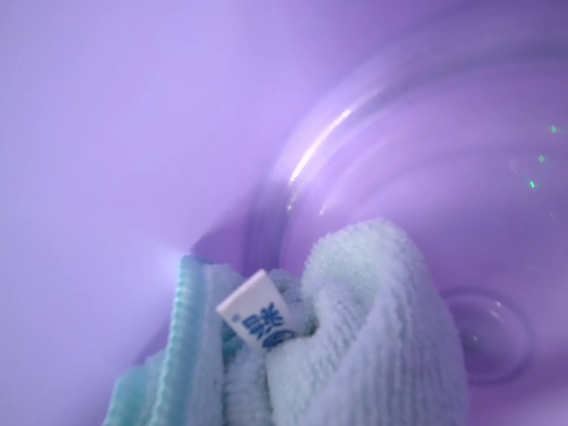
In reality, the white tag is 0.02 m wide.
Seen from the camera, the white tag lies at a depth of 0.07 m.
